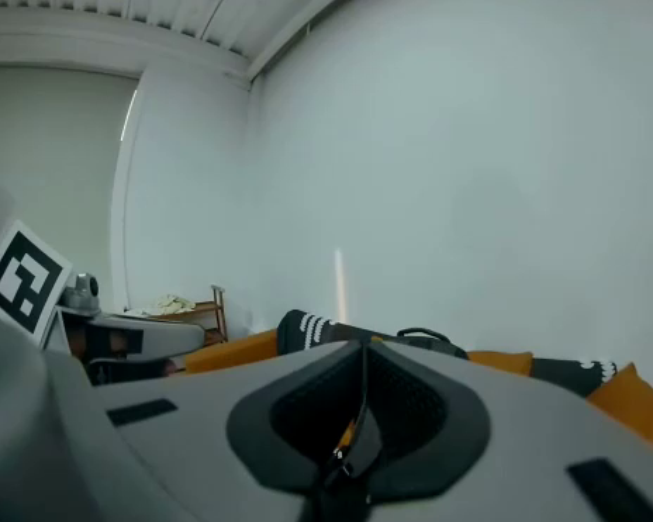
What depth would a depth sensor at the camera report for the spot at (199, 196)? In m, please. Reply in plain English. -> Maybe 1.562 m.
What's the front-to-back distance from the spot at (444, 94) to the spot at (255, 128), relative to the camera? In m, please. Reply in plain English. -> by 1.074 m
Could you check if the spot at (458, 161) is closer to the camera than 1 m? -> Yes.
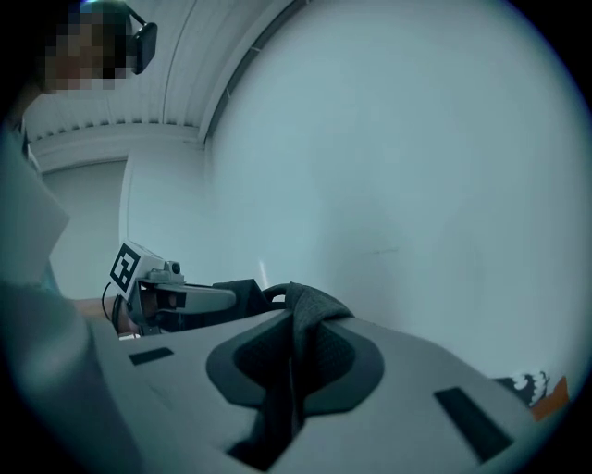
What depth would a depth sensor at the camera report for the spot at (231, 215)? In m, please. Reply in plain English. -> Maybe 0.983 m.
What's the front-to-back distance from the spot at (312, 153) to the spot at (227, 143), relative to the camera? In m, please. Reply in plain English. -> by 0.613 m
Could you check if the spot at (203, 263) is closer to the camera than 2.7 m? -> Yes.
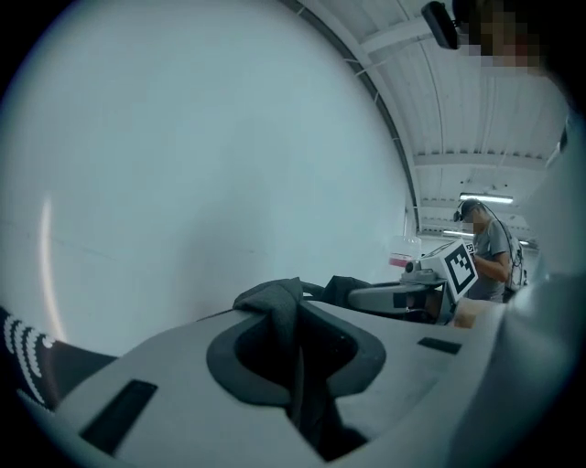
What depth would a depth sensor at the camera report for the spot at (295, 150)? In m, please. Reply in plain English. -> Maybe 0.473 m.
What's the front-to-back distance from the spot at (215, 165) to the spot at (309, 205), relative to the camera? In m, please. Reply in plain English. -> by 0.230 m
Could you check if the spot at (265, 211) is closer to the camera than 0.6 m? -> Yes.
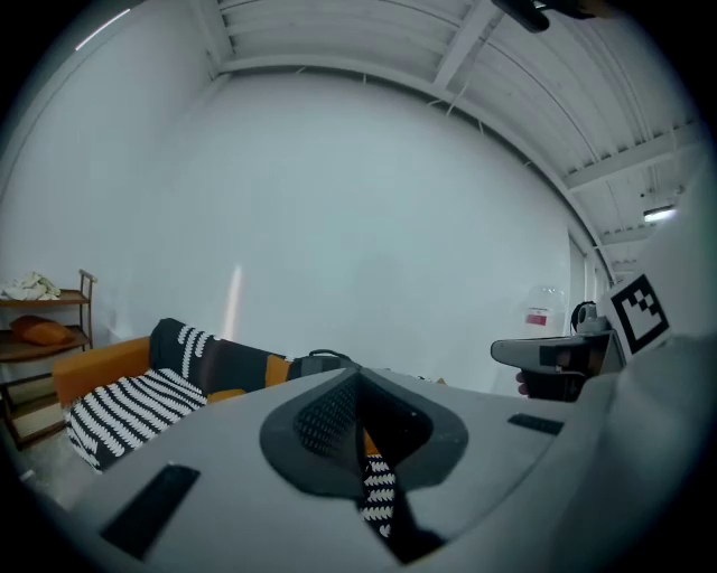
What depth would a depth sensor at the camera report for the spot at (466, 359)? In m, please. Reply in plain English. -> Maybe 0.935 m.
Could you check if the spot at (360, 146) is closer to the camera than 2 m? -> Yes.
